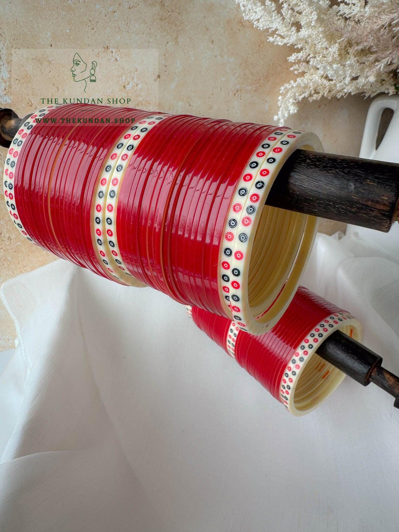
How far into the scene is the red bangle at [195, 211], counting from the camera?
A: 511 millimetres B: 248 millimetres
B
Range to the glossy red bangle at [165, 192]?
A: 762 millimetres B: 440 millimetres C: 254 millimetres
C
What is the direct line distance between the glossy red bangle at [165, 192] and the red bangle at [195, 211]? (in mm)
15 millimetres.
